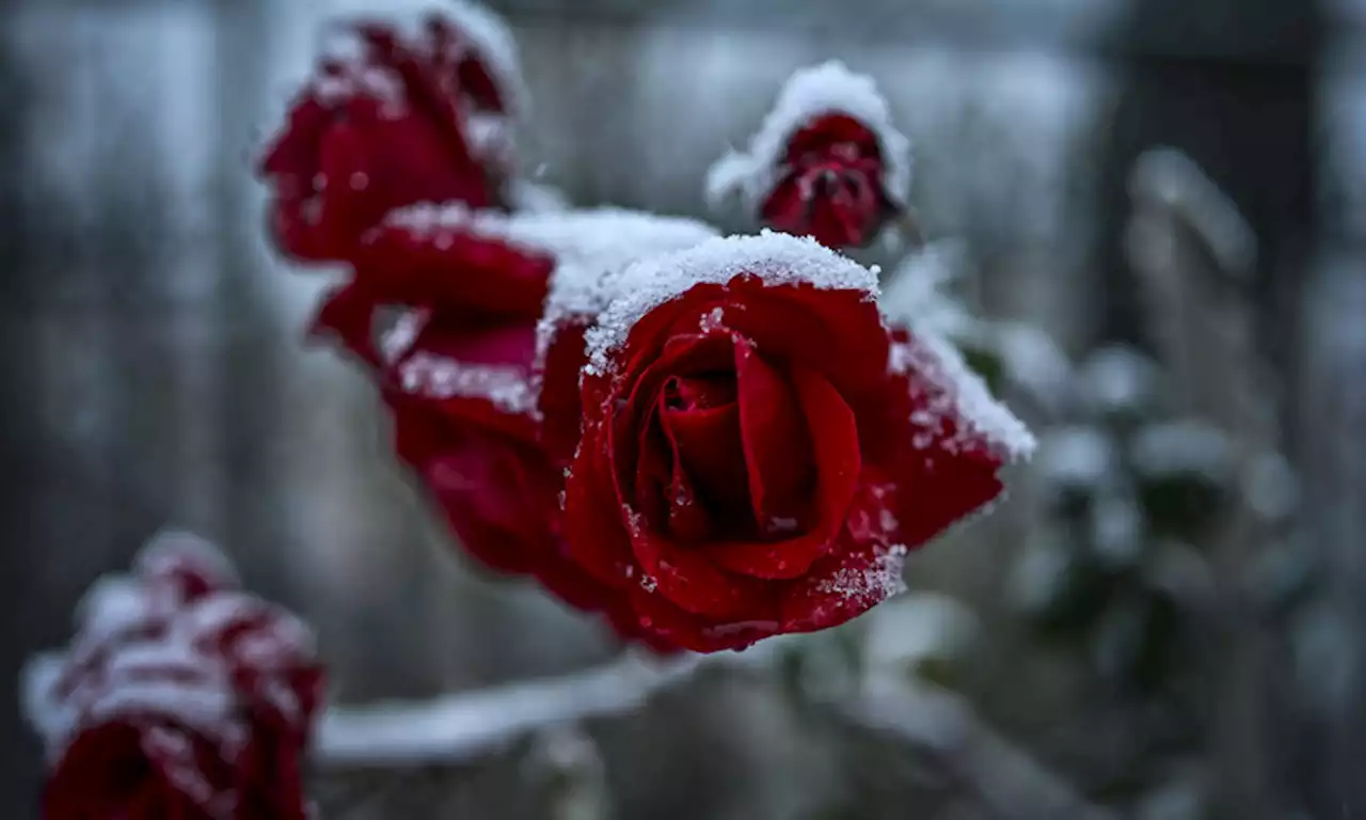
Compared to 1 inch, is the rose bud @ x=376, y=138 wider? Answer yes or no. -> Yes.
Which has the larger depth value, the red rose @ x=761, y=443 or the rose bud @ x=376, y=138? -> The rose bud.
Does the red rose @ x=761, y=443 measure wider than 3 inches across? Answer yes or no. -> No.
